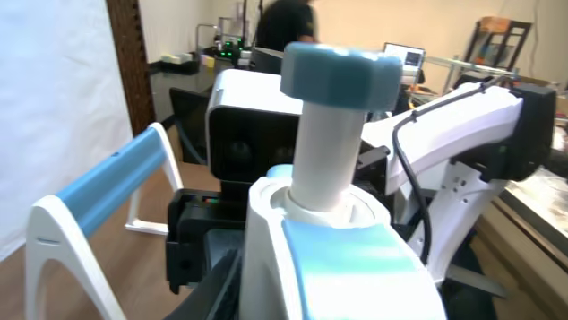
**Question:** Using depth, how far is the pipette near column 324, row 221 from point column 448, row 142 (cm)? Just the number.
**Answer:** 27.0

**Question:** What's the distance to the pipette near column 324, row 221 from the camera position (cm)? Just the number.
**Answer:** 7.5

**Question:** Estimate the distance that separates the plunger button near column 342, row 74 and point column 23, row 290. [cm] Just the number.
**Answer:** 71.9

